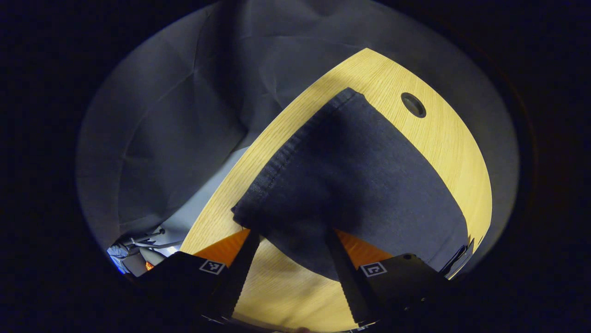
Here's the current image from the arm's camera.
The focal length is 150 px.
Which object has the greater depth, the spot at pixel (294,89) or the spot at pixel (399,210)?
=> spot at pixel (294,89)
Pick the nearer of the spot at pixel (192,103) and the spot at pixel (334,110).
=> spot at pixel (334,110)
Out of the spot at pixel (180,103) and the jeans at pixel (355,185), which is closer in?
=> jeans at pixel (355,185)
I want to know how far the spot at pixel (367,132) is from the camera. (Unit: inches) Just the number.
=> 6.5
For the log: distance between the spot at pixel (180,103) and the spot at pixel (294,89)? (Unit: inches) Just the number.
=> 17.1
Compute the depth of the spot at pixel (187,194) in camera coordinates. (Unit: inches) Just the number.
=> 30.5
